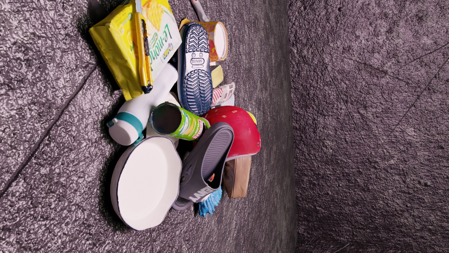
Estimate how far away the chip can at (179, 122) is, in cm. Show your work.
Opposite edges: (152, 111), (202, 135)
True size parallel to the image plane ≈ 13.1 cm
Size in the image = √((202 - 152)² + (135 - 111)²) = 55 px
Focal length ≈ 320 px
Distance from the camera = focal length × true size / size in the image = 320 × 13.1 / 55 = 76.2 cm
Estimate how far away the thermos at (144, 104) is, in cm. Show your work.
Opposite edges: (174, 67), (114, 140)
True size parallel to the image plane ≈ 20.6 cm
Size in the image = √((174 - 114)² + (140 - 67)²) = 94 px
Distance from the camera = focal length × true size / size in the image = 320 × 20.6 / 94 = 70.1 cm
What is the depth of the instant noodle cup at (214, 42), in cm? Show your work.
Opposite edges: (185, 18), (224, 59)
True size parallel to the image plane ≈ 16.6 cm
Size in the image = √((224 - 185)² + (59 - 18)²) = 57 px
Distance from the camera = focal length × true size / size in the image = 320 × 16.6 / 57 = 93.2 cm
